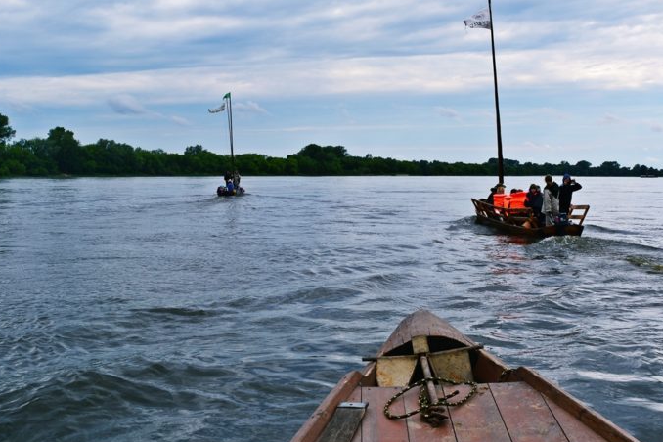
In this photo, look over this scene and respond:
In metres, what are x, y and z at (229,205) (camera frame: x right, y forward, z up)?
(-8.25, 54.19, 1.20)

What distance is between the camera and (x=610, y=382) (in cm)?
810

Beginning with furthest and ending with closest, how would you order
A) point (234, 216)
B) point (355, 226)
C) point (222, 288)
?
point (234, 216)
point (355, 226)
point (222, 288)

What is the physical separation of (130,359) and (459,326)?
544 cm

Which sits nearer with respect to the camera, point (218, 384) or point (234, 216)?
point (218, 384)

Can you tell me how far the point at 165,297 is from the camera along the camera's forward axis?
14.1m

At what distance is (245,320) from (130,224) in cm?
2449

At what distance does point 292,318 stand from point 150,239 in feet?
53.7

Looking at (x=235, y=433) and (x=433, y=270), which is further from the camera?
(x=433, y=270)

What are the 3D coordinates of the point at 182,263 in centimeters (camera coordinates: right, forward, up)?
(-438, 1972, -126)

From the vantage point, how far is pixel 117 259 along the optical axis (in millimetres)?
20408

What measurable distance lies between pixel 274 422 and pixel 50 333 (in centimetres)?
559

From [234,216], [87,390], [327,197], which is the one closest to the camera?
[87,390]

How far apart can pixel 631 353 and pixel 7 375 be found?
8584 millimetres

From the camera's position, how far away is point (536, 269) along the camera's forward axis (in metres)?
18.3

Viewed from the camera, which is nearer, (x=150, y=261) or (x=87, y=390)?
(x=87, y=390)

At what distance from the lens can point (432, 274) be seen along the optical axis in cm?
1789

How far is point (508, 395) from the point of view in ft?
15.9

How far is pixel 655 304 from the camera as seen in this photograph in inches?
515

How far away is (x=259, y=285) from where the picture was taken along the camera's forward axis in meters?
15.9

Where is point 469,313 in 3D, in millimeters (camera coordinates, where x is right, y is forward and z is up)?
(2658, 12584, -1777)

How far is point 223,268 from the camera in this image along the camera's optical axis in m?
18.7

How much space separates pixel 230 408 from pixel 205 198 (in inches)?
2471
